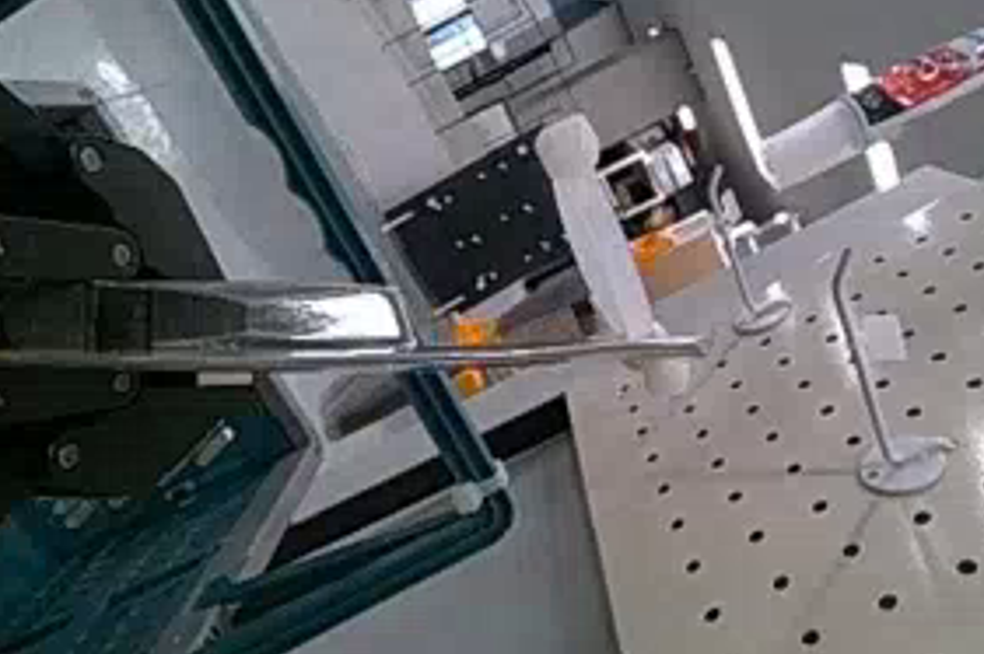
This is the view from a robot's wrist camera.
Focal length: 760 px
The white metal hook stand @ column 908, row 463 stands 5 cm high.
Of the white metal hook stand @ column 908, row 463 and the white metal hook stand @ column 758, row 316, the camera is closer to the white metal hook stand @ column 908, row 463.
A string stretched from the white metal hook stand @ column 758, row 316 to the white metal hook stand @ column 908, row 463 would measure 17 cm.
